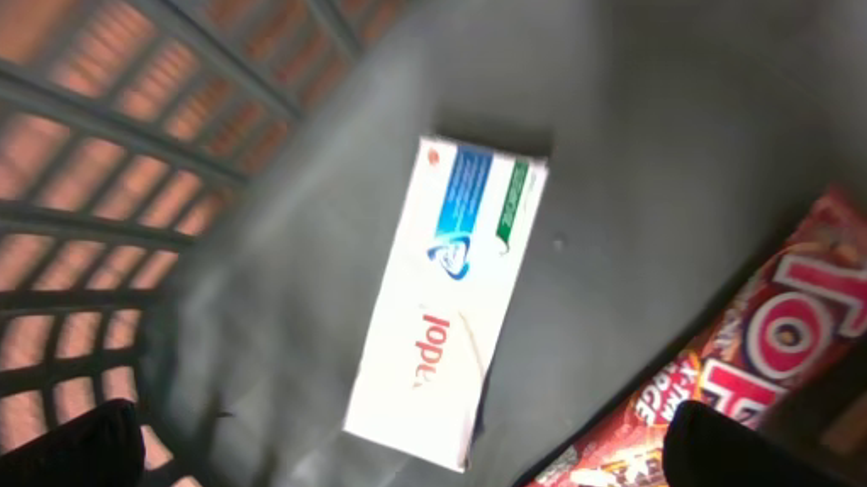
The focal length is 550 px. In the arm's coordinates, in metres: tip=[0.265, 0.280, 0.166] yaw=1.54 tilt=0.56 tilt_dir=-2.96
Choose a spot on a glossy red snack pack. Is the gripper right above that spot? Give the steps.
Glossy red snack pack: pixel (842, 274)
Where the gripper would land: (440, 344)
Offset right in the picture: about 0.151 m
Offset up in the picture: about 0.031 m
Picture right, in the arm's axes = (cos(yaw), sin(yaw)) = (cos(1.54), sin(1.54)) = (0.031, 1.000)
Picture up, in the arm's axes = (-sin(yaw), cos(yaw)) = (-1.000, 0.031)
Move = offset right * picture right + offset up * picture up = 0.151 * (0.031, 1.000) + 0.031 * (-1.000, 0.031) = (-0.026, 0.152) m
Target = tip + move = (0.265, 0.280) + (-0.026, 0.152) = (0.239, 0.432) m
Distance to move = sqrt((-0.026)^2 + 0.152^2) = 0.154 m
Lined up (within 0.02 m)? 0.154 >= 0.02, so no
